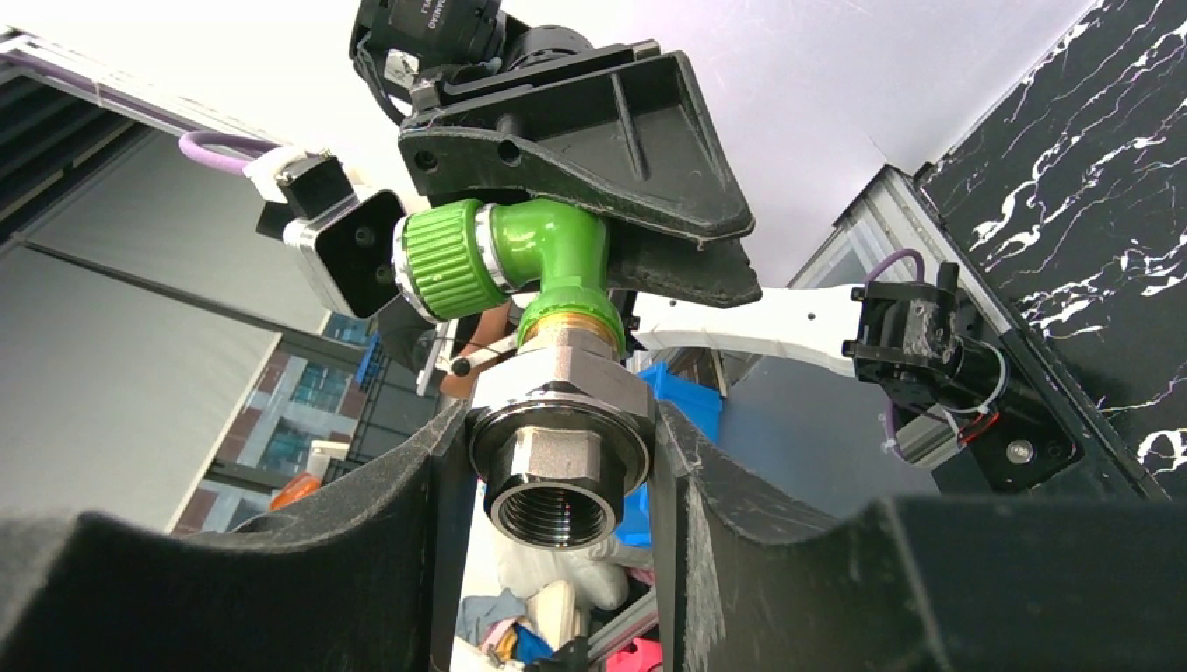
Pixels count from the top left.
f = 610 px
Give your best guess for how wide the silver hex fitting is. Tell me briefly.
The physical width of the silver hex fitting comes out to 3.4 centimetres.
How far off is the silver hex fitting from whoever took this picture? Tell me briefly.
In this image, the depth of the silver hex fitting is roughly 11.7 centimetres.
